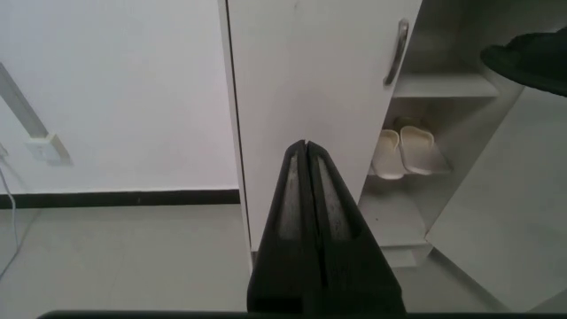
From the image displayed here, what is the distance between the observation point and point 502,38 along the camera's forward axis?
520 millimetres

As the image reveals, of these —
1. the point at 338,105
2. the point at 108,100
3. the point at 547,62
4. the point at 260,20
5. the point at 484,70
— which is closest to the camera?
the point at 547,62

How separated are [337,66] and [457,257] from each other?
0.582m

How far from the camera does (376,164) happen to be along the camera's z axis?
0.652 metres

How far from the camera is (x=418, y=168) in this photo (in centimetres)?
64.2

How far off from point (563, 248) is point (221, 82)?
0.737m

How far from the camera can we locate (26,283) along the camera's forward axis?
0.790 meters

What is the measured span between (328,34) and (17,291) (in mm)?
1005

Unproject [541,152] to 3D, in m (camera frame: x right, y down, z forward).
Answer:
(0.430, -0.015, 0.474)

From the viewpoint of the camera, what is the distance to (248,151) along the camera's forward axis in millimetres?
481

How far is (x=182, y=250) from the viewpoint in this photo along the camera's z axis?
0.859 meters

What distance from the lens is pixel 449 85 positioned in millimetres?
530

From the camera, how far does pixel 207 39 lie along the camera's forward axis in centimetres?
62.2

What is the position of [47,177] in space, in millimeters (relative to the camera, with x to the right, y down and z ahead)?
(-703, 47, 871)

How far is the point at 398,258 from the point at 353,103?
0.606m

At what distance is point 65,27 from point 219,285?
70.1cm

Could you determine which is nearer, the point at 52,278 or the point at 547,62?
the point at 547,62

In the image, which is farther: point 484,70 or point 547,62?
point 484,70

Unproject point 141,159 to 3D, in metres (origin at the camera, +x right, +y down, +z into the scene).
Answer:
(-0.404, -0.009, 0.840)

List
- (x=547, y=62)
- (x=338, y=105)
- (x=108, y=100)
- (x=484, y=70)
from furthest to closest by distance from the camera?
(x=108, y=100) → (x=484, y=70) → (x=338, y=105) → (x=547, y=62)

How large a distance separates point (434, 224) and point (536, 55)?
545 mm

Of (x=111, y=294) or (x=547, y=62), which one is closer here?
(x=547, y=62)

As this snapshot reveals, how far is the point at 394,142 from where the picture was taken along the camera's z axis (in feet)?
2.285
